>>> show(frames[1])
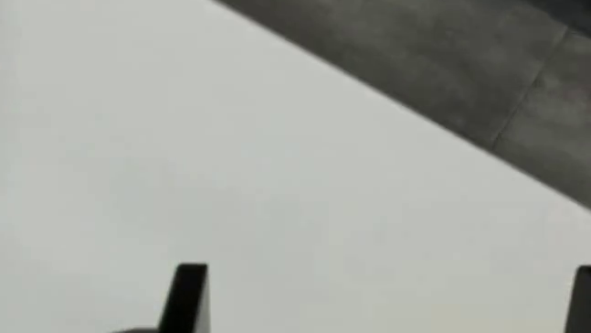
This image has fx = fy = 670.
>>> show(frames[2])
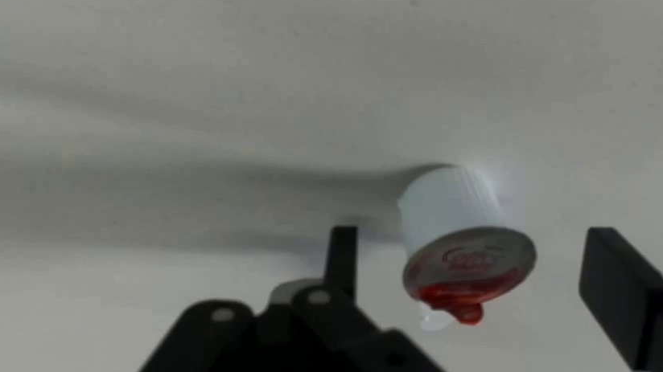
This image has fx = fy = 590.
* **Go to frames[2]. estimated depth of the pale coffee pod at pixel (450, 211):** 14.9 centimetres
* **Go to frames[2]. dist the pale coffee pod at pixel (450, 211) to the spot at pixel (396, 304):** 7.2 centimetres
